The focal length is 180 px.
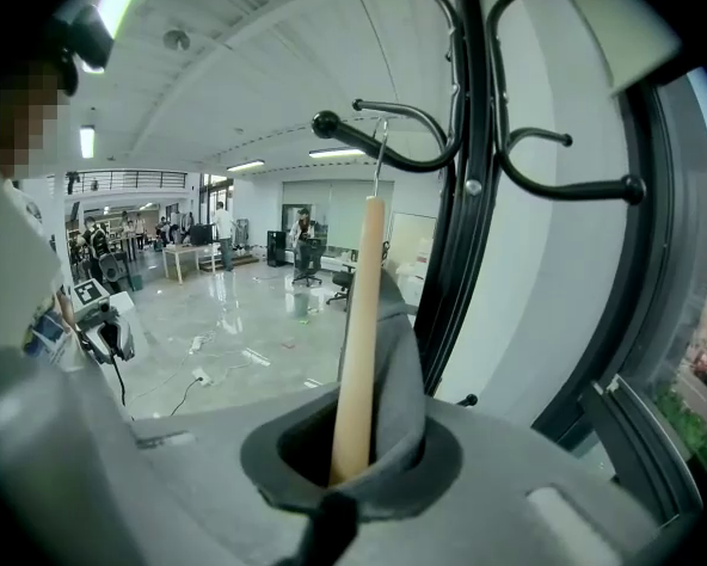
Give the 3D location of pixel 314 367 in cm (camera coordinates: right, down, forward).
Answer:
(-37.8, 81.1, 161.9)

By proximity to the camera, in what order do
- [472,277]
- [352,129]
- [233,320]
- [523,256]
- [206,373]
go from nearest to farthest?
[352,129]
[472,277]
[523,256]
[206,373]
[233,320]

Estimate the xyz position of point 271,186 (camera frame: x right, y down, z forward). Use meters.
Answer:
(-2.331, -2.752, 4.591)

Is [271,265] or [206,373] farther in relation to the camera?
[271,265]

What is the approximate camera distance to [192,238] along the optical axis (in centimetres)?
321.0

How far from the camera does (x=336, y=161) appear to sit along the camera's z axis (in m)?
3.864

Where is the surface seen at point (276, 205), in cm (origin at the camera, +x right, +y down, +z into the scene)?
(-216.0, -217.2, 466.4)

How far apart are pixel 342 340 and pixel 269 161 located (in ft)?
14.667

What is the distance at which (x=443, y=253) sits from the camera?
144mm

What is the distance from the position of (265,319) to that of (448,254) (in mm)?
2559

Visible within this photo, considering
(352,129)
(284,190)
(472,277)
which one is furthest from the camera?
(284,190)

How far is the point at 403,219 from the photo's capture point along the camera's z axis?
357.2 centimetres

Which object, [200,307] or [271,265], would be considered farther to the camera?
[271,265]

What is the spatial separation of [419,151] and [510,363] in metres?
3.708

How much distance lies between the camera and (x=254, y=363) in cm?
152.8

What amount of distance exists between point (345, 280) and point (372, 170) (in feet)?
9.064

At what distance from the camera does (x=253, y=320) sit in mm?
2227

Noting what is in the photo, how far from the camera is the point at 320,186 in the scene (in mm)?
4282

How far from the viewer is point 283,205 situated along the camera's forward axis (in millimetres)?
4649

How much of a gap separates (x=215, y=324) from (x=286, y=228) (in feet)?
11.325

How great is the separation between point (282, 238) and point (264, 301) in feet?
8.405

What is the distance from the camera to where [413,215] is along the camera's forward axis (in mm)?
3518

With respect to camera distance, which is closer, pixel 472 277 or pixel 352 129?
pixel 352 129
